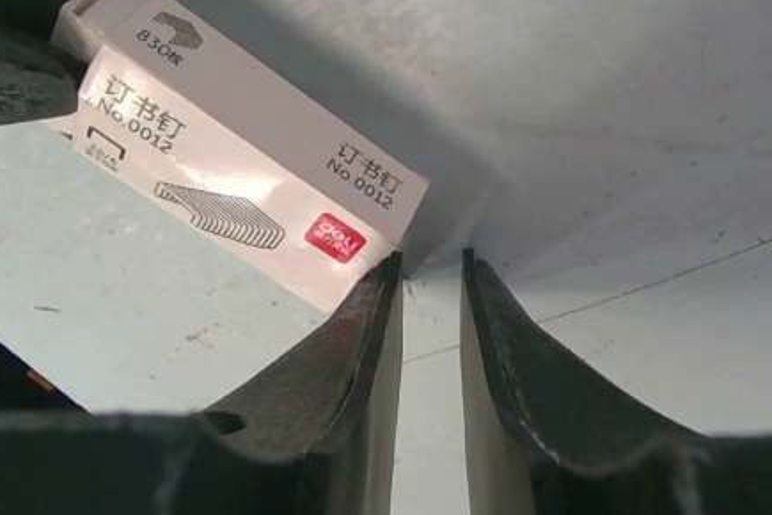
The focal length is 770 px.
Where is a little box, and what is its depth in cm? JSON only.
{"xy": [238, 174], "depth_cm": 12.2}
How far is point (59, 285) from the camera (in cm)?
18.0
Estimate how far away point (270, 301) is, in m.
0.168
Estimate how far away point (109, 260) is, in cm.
17.1
